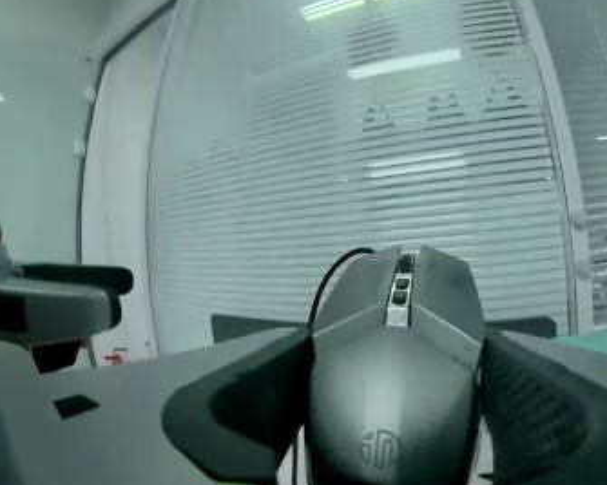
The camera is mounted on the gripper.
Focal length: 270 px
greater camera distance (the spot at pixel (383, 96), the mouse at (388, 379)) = spot at pixel (383, 96)
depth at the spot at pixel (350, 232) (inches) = 25.0
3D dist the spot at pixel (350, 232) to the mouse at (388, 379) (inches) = 22.0
